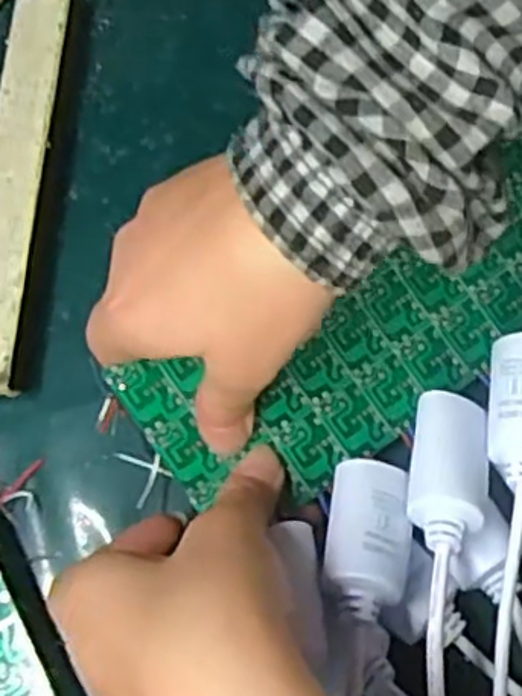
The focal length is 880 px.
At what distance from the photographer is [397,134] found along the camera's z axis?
22.5 cm

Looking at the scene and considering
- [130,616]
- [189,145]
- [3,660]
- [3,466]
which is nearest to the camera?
[130,616]

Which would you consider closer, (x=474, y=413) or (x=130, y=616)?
(x=130, y=616)

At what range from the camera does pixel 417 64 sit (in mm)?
233

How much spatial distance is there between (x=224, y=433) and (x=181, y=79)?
185 millimetres

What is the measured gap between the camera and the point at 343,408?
33.8cm

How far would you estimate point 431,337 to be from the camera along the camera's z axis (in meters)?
0.340

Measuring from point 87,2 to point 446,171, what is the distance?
0.277m

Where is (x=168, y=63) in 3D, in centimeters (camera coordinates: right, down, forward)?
(-4.5, -13.9, 42.2)

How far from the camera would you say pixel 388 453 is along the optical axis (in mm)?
337

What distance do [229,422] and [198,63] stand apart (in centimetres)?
19.2

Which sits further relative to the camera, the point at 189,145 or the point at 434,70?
the point at 189,145

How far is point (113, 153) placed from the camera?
40.8cm

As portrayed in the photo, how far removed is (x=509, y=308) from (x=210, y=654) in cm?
18.3

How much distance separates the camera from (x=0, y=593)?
333 mm

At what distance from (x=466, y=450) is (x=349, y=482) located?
0.043m

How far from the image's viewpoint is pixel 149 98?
41.6cm

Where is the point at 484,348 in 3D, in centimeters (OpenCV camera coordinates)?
(8.8, 0.0, 33.9)

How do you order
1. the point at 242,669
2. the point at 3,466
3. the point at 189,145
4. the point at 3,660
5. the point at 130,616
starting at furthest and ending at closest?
the point at 189,145 → the point at 3,466 → the point at 3,660 → the point at 130,616 → the point at 242,669

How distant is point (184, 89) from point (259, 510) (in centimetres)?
21.6

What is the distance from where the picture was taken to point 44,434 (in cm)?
37.1

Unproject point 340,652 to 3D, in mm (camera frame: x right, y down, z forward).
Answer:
(26, 97, 291)

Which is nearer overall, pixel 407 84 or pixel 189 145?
pixel 407 84
